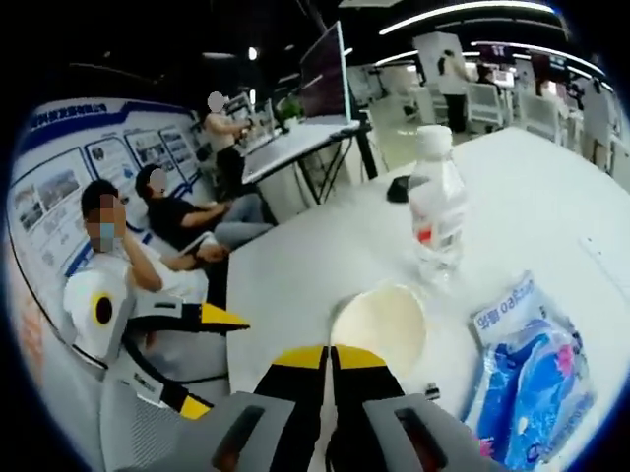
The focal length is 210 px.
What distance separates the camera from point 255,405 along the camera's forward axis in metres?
0.050

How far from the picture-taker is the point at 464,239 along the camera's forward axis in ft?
0.857

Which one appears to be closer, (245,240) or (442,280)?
(442,280)

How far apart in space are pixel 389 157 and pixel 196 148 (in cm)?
371.3

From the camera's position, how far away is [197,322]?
0.513 feet

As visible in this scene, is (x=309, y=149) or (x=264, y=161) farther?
(x=264, y=161)

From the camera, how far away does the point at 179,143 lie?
9.126ft

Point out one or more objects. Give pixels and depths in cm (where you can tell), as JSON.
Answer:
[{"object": "bottle", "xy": [437, 211], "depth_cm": 16.2}, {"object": "cup", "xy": [379, 321]}]

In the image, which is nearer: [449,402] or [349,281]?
[449,402]

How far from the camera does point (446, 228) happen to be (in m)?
0.170

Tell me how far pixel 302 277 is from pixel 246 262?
0.158 metres

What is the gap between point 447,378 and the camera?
14.7 cm

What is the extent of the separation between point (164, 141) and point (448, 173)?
390.2cm

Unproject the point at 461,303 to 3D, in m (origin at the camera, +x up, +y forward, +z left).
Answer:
(-0.067, 0.199, -0.157)

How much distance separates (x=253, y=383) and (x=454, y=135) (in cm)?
355.2

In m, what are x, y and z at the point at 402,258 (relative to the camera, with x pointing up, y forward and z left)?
(-0.018, 0.283, -0.108)

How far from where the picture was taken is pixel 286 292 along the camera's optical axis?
0.311m

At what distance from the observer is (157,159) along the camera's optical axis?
214.4 centimetres
